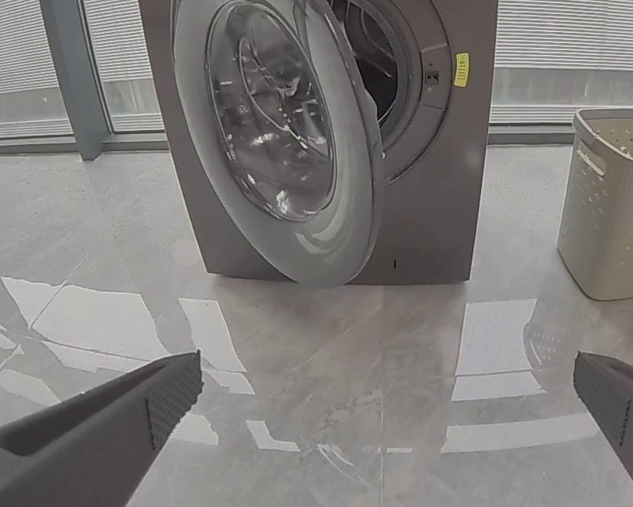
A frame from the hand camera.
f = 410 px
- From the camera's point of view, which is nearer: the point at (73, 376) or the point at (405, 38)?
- Looking at the point at (73, 376) and the point at (405, 38), what sits nearer the lens is the point at (405, 38).
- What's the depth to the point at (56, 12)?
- The distance from the camera to the point at (56, 12) comes out to 46.6 in.
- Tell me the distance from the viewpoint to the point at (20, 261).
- The range from the camera to the point at (20, 261) is 42.1 in.
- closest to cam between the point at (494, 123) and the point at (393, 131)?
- Of the point at (494, 123) and the point at (393, 131), the shallower in depth is the point at (393, 131).
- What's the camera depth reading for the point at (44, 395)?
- The point at (44, 395) is at a depth of 29.2 in.
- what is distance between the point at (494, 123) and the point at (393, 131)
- The straight-line distance between the point at (494, 123) and the point at (393, 131) is 36.9 in.
